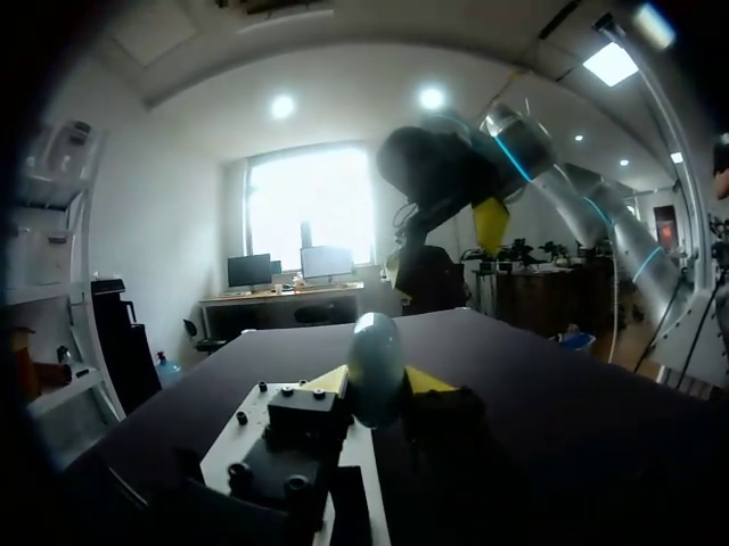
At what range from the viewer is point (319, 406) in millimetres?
74

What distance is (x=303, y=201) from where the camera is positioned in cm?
261.9

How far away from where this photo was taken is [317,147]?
2575mm

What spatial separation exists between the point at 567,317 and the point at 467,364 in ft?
5.26

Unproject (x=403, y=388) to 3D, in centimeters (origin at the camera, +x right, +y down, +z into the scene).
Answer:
(1.3, 4.9, 9.7)

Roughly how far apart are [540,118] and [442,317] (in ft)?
9.74

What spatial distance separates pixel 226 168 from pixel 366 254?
2.21 m

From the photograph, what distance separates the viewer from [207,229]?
218.3 cm

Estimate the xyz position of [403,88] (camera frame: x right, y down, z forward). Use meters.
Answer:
(0.261, -1.735, 1.667)

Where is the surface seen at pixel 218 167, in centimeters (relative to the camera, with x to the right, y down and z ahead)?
(-195.4, -137.7, 228.0)

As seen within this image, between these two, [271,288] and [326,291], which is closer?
[326,291]

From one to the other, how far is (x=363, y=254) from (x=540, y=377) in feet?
8.27

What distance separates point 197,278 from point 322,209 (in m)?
1.60

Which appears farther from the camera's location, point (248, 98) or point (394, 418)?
point (248, 98)

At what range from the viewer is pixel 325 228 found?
2.66 metres

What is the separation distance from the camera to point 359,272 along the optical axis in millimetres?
2546

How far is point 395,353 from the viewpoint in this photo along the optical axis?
9.8cm

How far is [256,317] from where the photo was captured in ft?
8.00

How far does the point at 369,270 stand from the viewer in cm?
254.8

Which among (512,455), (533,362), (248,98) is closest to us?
(512,455)

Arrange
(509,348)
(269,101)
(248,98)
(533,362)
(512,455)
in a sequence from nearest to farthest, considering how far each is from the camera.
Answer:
(512,455) < (533,362) < (509,348) < (248,98) < (269,101)

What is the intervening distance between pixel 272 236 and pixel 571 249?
12.973 ft

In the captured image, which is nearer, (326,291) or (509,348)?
(509,348)
